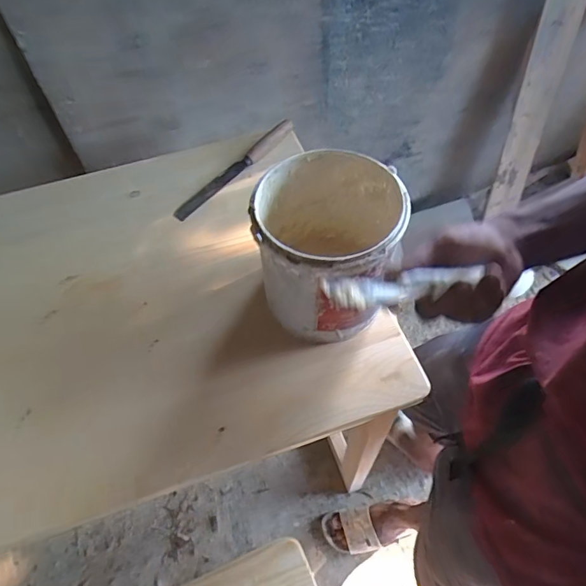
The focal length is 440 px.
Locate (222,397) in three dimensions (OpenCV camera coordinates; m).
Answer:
(-0.092, 0.136, 0.573)

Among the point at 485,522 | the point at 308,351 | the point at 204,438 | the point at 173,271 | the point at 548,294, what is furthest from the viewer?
the point at 173,271

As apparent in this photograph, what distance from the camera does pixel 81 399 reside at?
0.594 meters

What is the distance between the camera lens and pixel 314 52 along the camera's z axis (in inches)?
43.87

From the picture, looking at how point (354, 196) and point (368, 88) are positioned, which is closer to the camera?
point (354, 196)

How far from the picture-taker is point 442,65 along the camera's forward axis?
1299 mm

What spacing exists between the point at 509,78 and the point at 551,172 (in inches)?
22.11

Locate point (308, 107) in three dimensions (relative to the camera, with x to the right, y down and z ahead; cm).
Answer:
(4.4, -52.5, 124.1)

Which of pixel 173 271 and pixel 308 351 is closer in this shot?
pixel 308 351

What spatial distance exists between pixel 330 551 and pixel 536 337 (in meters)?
1.013

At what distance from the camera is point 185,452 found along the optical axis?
54.6 centimetres

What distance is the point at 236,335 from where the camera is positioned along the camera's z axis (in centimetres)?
63.1

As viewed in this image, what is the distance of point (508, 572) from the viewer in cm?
46.7

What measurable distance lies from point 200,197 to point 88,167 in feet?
1.419

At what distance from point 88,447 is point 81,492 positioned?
0.180 ft

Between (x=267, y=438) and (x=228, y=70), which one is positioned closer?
(x=267, y=438)

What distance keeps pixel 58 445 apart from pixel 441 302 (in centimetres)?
50.9

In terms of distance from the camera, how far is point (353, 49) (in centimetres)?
113.5

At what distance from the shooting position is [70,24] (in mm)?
793

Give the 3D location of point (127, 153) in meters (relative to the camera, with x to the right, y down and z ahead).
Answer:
(-0.403, -0.340, 1.057)

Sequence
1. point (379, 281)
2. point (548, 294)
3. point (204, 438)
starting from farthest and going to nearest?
point (204, 438)
point (548, 294)
point (379, 281)

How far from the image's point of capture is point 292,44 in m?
1.081

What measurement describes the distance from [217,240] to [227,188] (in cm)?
11.4
